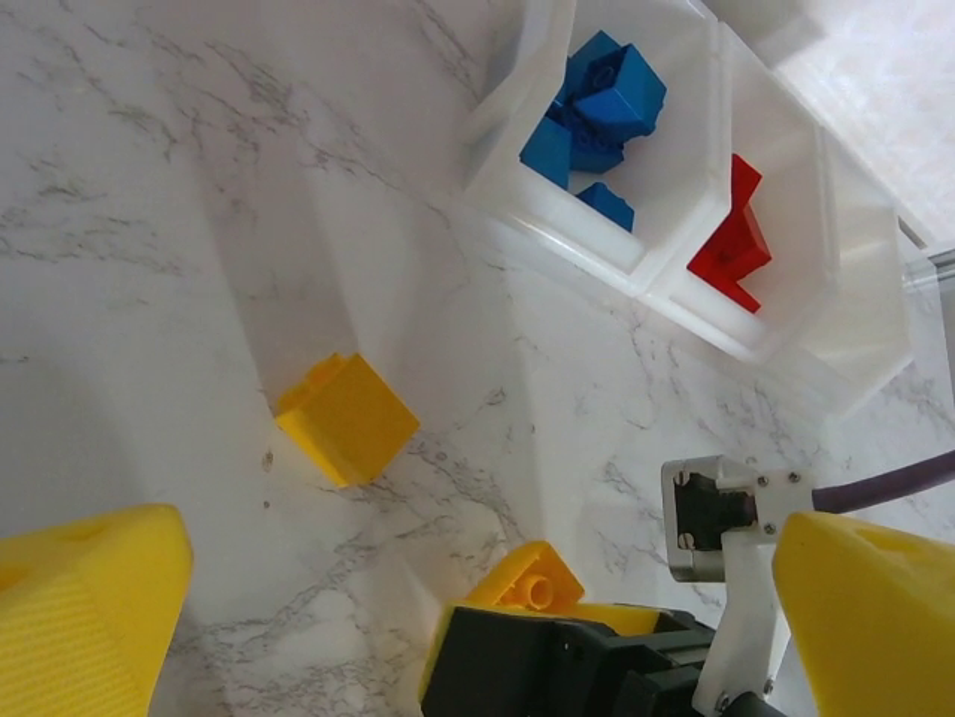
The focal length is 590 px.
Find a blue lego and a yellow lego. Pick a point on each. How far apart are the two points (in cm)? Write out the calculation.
Blue lego: pixel (599, 194), depth ~ 32.4 cm
Yellow lego: pixel (343, 414), depth ~ 21.3 cm
Difference across the image ~ 16.1 cm
Depth difference = 32.4 - 21.3 = 11.1 cm
Distance = sqrt(difference across the image**2 + depth difference**2) = sqrt(16.1**2 + 11.1**2) = 19.6 cm
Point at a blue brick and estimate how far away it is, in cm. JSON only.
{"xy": [545, 153], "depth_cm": 30.6}
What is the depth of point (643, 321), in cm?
37.7
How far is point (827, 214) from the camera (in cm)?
39.0
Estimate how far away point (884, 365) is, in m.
0.43
